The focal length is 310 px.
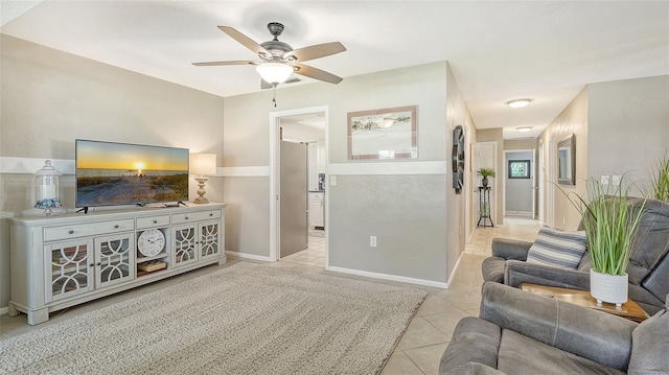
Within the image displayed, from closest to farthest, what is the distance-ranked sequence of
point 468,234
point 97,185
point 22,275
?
point 22,275 < point 97,185 < point 468,234

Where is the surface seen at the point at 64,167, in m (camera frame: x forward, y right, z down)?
(3.02, -2.59, -0.19)

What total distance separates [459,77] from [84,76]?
4.03 m

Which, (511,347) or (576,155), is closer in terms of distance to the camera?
(511,347)

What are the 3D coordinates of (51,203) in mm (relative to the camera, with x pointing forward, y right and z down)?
(2752, -2474, 137)

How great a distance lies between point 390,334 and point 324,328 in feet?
1.60

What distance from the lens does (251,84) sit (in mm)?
4004

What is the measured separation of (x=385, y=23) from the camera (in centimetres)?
244

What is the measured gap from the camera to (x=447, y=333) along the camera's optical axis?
232 cm

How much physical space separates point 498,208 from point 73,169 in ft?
26.1

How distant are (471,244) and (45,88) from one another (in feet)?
19.4

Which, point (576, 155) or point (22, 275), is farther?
point (576, 155)

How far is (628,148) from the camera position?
3727 millimetres

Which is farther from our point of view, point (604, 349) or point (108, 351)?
point (108, 351)

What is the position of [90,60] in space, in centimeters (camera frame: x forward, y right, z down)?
(319, -248, -129)

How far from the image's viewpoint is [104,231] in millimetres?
2855

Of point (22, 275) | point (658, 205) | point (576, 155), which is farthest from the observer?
point (576, 155)

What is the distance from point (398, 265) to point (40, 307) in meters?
3.20

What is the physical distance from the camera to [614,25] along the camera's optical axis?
8.15ft

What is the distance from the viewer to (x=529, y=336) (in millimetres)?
1378

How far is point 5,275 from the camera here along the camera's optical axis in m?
2.66

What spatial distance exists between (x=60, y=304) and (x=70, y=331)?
457 mm

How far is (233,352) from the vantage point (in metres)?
2.04
